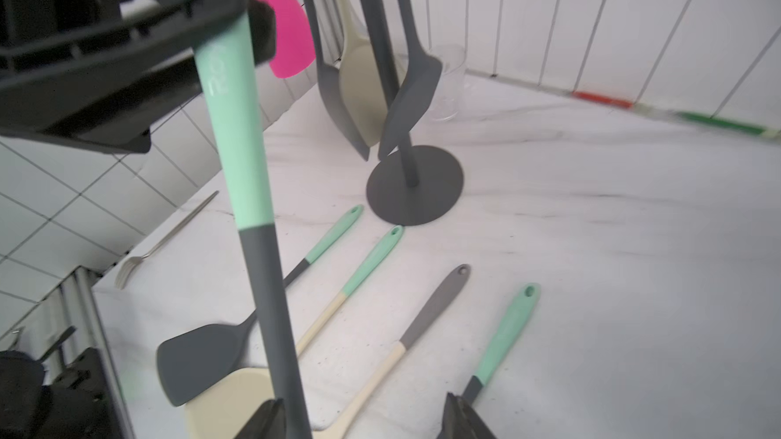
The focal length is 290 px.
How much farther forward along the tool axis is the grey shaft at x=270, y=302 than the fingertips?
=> 1.9 cm
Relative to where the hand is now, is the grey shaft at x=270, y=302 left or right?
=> left
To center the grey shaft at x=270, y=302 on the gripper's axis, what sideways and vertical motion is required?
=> 3.2 cm left; 2.7 cm up
